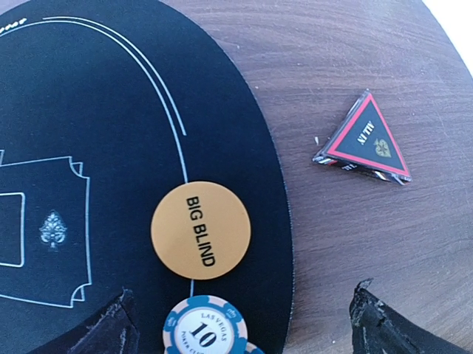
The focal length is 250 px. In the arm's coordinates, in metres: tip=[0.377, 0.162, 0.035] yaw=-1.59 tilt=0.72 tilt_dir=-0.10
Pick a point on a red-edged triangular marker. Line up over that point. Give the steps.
Red-edged triangular marker: pixel (363, 147)
Spot straight below the gripper: (240, 299)
Gap right in the picture ≈ 0.073 m
Gap up in the picture ≈ 0.079 m
Picture right, in the arm's axes = (cos(yaw), sin(yaw)) = (cos(-1.59), sin(-1.59)) = (-0.019, -1.000)
Picture up, in the arm's axes = (-sin(yaw), cos(yaw)) = (1.000, -0.019)
Move = gap right × picture right + gap up × picture up = 0.073 × (-0.019, -1.000) + 0.079 × (1.000, -0.019) = (0.078, -0.075) m
Target = tip + move = (0.377, 0.162) + (0.078, -0.075) = (0.455, 0.087) m
Length of the move = √(0.078² + (-0.075)²) = 0.108 m
Lined up to begin with (within 0.02 m)? 0.108 ≥ 0.02, so no
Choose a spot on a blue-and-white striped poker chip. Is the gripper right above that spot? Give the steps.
Blue-and-white striped poker chip: pixel (204, 324)
Spot straight below the gripper: (240, 299)
Gap right in the picture ≈ -0.017 m
Gap up in the picture ≈ -0.009 m
Picture right, in the arm's axes = (cos(yaw), sin(yaw)) = (cos(-1.59), sin(-1.59)) = (-0.019, -1.000)
Picture up, in the arm's axes = (-sin(yaw), cos(yaw)) = (1.000, -0.019)
Move = gap right × picture right + gap up × picture up = -0.017 × (-0.019, -1.000) + (-0.009) × (1.000, -0.019) = (-0.009, 0.017) m
Target = tip + move = (0.377, 0.162) + (-0.009, 0.017) = (0.368, 0.179) m
Length of the move = √((-0.009)² + 0.017²) = 0.019 m
Lined up (within 0.02 m)? 0.019 < 0.02, so yes
